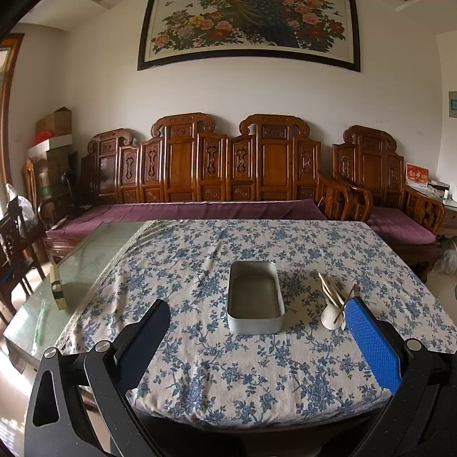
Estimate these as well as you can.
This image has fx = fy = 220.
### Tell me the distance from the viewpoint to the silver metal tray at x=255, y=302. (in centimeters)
52.4 centimeters.

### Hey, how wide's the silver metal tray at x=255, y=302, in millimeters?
136 millimeters.

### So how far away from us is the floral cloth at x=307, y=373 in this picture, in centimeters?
34.7 centimeters.

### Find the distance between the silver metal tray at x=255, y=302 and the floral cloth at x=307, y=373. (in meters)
0.227 meters.

